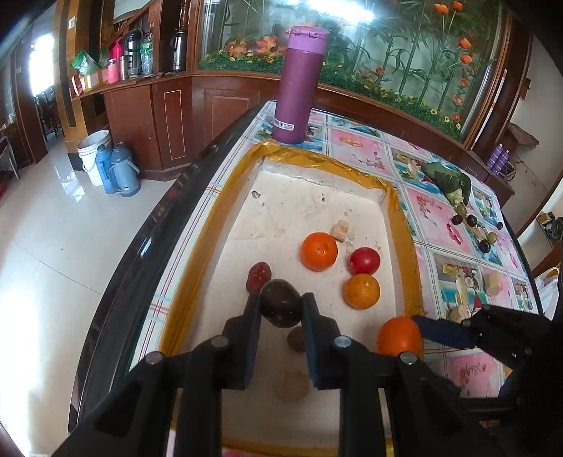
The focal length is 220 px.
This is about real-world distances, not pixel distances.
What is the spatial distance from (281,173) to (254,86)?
1039 mm

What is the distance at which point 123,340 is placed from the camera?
0.418ft

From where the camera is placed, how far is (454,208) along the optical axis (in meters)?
0.360

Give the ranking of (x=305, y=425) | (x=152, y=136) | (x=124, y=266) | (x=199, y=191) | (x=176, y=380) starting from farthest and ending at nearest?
(x=152, y=136) → (x=199, y=191) → (x=124, y=266) → (x=305, y=425) → (x=176, y=380)

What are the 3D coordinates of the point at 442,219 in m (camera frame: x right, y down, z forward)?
(0.289, -0.022, 0.319)

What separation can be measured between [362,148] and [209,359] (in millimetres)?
464

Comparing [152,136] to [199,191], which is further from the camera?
[152,136]

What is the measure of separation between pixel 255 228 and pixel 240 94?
3.773 ft

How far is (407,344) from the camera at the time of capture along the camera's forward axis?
0.367 feet

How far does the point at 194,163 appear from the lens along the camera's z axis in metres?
0.299

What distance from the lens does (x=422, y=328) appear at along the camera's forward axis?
0.404 feet

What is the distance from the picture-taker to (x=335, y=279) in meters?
0.203

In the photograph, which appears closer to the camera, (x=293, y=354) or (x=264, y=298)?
(x=264, y=298)

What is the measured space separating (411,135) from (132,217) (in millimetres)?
1769

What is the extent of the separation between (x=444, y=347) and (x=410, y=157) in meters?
0.427

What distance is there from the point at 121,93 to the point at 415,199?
1.507 m

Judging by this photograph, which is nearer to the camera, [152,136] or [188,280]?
[188,280]

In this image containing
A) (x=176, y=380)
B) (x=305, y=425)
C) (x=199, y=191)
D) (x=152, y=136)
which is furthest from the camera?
(x=152, y=136)

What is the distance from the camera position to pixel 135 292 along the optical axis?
158 mm

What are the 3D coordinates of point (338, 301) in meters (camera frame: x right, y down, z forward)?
(0.052, 0.067, 0.188)

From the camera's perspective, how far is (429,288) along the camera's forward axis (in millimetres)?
216

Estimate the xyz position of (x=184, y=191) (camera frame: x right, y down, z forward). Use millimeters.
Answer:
(-120, -48, 251)

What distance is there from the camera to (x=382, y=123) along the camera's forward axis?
1.071m
